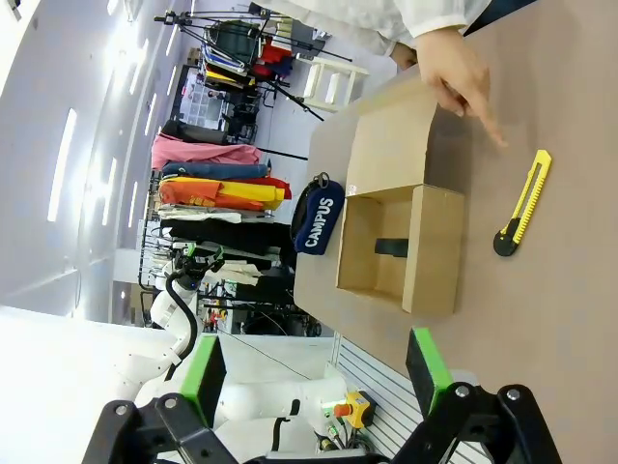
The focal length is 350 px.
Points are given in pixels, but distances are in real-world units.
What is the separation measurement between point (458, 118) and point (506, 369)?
15.34 inches

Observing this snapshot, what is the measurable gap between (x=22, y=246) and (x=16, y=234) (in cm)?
16.1

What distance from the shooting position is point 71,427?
1.027 metres

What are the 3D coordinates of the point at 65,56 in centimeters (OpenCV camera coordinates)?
(-216.5, -162.6, 224.3)

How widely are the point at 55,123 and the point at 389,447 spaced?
3398mm

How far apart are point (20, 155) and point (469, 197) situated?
2.853m

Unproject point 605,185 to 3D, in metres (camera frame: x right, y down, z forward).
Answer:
(0.320, -0.060, 0.277)

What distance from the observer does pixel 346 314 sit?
0.806m

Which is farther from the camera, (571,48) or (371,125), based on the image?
(371,125)

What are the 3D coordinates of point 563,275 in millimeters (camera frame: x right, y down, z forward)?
(290, 40, 325)

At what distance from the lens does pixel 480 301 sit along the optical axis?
443mm

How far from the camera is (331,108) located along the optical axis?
2.761 metres

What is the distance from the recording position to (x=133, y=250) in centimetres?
595.8

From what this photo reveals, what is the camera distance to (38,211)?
94.08 inches

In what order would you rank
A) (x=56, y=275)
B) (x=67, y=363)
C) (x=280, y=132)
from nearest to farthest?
(x=67, y=363), (x=56, y=275), (x=280, y=132)

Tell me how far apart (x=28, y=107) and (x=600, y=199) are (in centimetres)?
304.6

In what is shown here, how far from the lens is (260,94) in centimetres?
638.4

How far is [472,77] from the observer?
0.332m

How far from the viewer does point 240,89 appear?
16.671 feet

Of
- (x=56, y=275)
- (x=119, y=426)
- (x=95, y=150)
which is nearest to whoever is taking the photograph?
(x=119, y=426)

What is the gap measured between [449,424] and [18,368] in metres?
1.927

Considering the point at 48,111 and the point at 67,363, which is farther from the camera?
the point at 48,111

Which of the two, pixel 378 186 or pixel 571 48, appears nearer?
pixel 571 48
